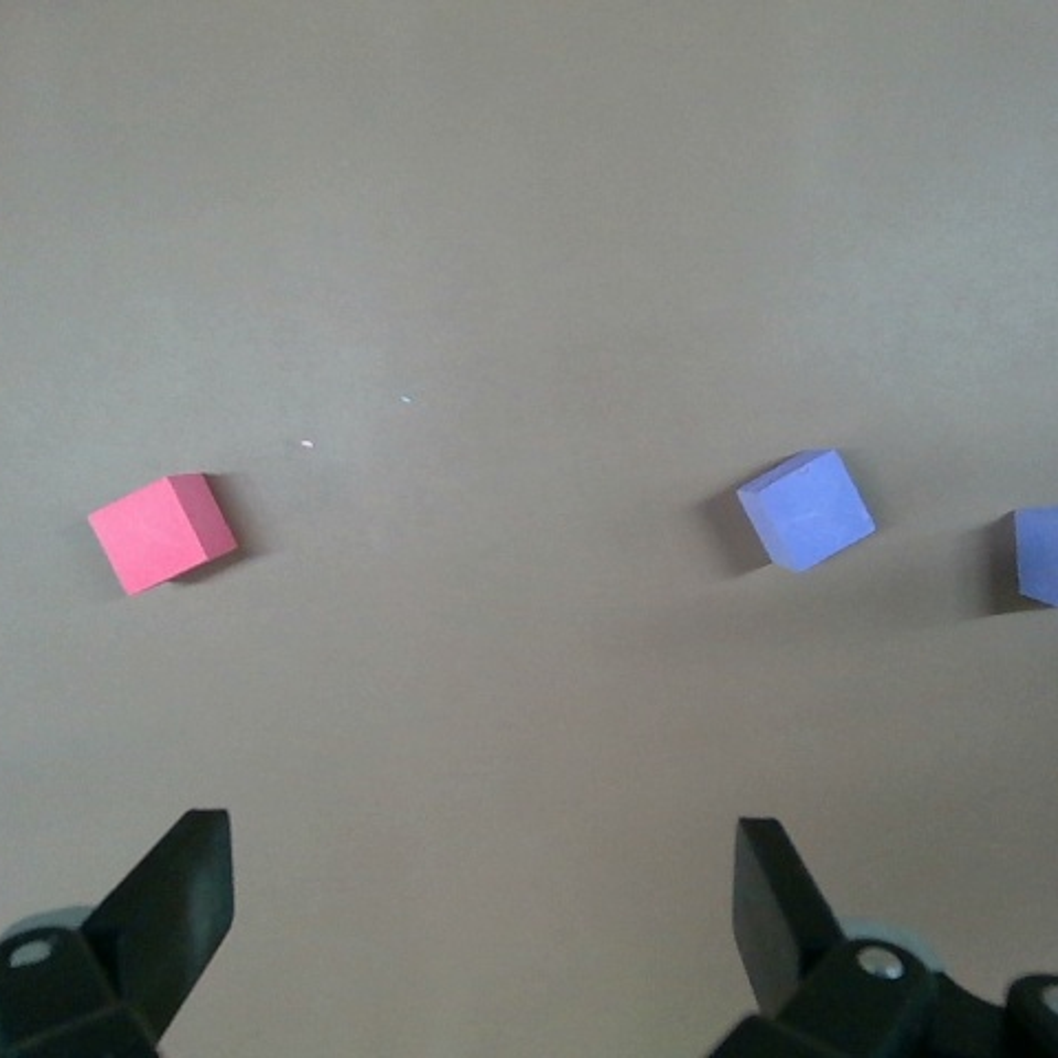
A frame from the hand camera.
Question: For my lab report, what is the width of the pink block?
(A) 5.1 cm
(B) 7.6 cm
Answer: B

